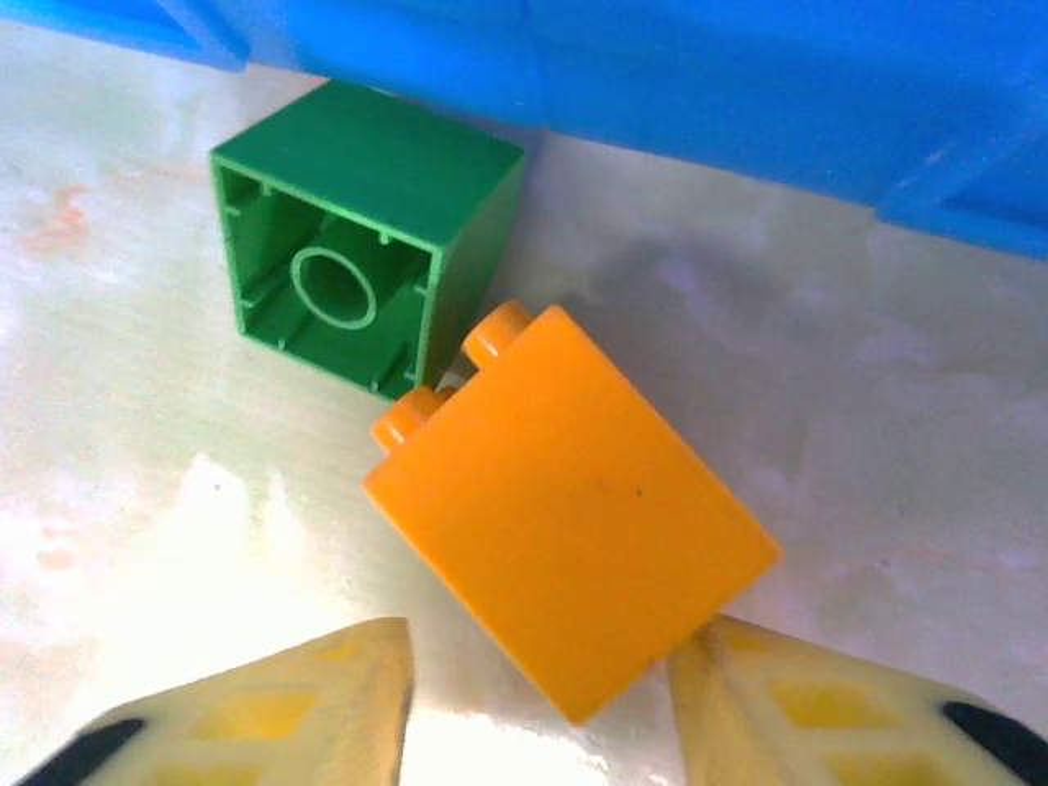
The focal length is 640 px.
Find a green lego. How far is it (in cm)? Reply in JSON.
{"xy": [365, 205], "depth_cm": 7.8}
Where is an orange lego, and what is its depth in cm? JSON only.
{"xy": [541, 483], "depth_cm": 7.2}
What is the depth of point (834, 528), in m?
0.100
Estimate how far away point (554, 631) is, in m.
0.072
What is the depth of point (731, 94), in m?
0.058
